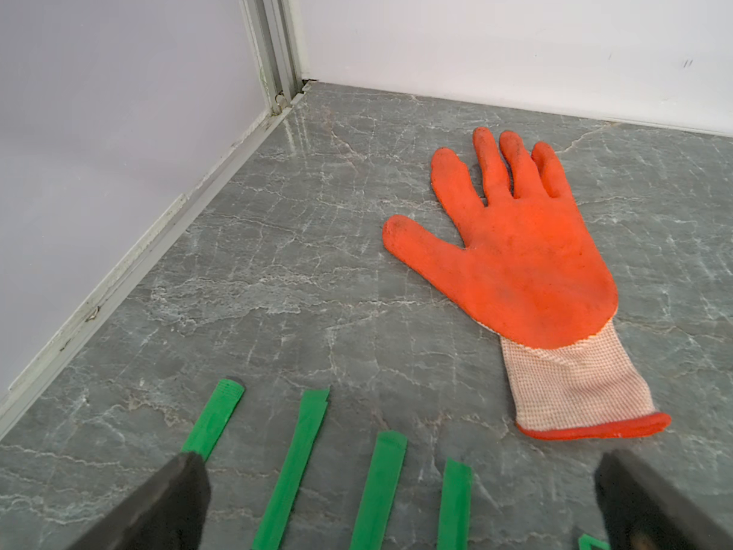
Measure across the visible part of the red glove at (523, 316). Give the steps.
Physical size ≈ 20.7 cm
Opposite edges: (447, 148), (578, 438)
Size in pixels = √((578 − 447)² + (438 − 148)²) = 318 px
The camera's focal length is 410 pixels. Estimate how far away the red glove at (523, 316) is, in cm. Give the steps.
Distance = focal length × physical size / size in pixels = 410 × 20.7 / 318 = 26.7 cm
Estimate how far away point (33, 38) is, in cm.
24.0
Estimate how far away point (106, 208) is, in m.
0.301
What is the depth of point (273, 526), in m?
0.170
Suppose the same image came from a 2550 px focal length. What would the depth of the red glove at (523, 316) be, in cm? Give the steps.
Distance = focal length × physical size / size in pixels = 2550 × 20.7 / 318 = 166.0 cm
